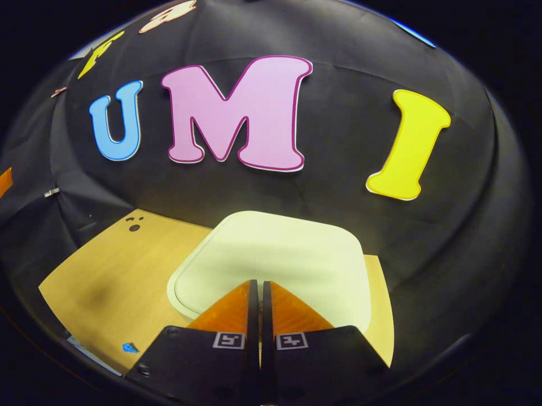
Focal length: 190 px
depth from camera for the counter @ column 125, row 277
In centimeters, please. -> 36 centimeters
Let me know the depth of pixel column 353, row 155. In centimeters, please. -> 33 centimeters
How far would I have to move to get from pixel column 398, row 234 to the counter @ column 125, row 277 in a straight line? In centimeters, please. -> 82 centimeters
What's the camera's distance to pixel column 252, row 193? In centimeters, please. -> 46 centimeters
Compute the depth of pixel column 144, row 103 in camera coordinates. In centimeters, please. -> 32 centimeters
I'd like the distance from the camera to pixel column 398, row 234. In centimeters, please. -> 43 centimeters
